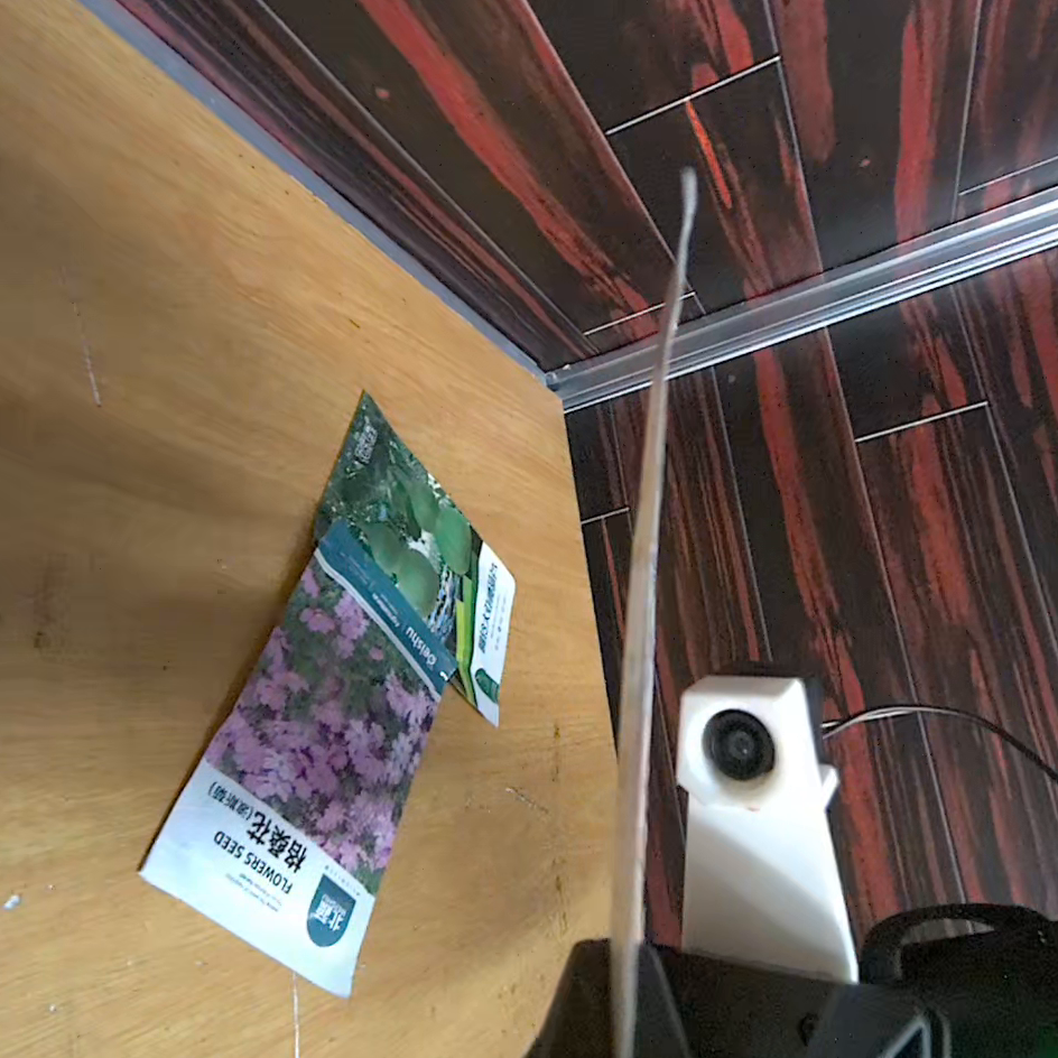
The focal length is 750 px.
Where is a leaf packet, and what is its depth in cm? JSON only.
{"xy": [418, 537], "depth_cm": 45.3}
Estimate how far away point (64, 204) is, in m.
0.28
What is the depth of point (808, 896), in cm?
18.9
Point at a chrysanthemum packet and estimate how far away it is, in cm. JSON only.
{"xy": [284, 817], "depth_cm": 31.3}
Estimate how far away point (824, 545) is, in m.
0.68
